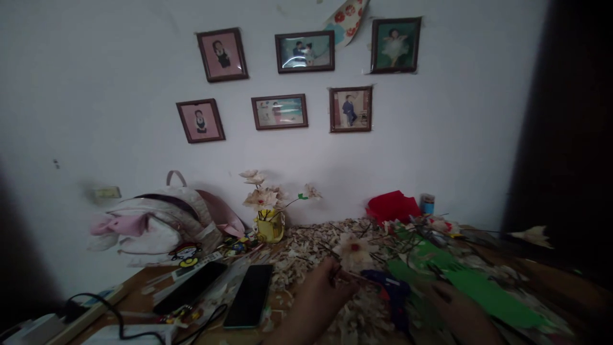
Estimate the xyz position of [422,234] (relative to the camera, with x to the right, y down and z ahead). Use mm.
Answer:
(396, 291, 512)

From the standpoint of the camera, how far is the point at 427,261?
1.402 ft

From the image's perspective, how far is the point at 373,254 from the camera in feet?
1.544

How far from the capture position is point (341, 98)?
544mm

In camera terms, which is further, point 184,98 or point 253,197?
point 184,98

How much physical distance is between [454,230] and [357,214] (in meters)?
0.300

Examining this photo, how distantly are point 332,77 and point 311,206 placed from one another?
0.670 m

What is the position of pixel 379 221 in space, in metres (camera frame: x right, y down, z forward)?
(0.260, 0.243, 0.535)

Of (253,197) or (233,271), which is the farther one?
(233,271)

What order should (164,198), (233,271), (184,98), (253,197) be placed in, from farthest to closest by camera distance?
(184,98) > (164,198) > (233,271) > (253,197)

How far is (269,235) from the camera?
1.841ft

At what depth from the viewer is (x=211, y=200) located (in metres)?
0.651

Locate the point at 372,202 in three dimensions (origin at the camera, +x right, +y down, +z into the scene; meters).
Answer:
(0.270, 0.172, 0.607)

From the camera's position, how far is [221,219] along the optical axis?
68.0cm

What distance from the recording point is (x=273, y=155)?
2.011 feet

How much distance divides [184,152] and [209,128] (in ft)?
0.564

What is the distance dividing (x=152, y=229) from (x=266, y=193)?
12.69 inches

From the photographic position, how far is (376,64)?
518 millimetres

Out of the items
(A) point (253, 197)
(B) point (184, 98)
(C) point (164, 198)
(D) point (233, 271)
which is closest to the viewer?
(A) point (253, 197)

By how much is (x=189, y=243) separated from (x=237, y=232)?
193 mm

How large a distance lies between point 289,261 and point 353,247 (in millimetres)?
320

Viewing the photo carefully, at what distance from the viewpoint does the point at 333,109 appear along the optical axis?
555 mm

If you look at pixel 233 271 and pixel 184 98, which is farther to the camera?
pixel 184 98
